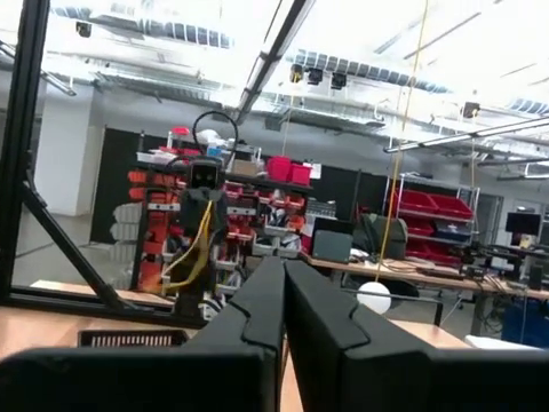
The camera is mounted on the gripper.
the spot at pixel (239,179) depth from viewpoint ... 89 in
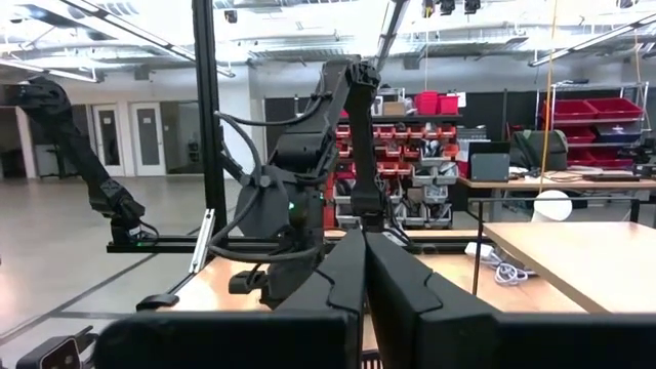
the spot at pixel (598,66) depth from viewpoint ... 163 in
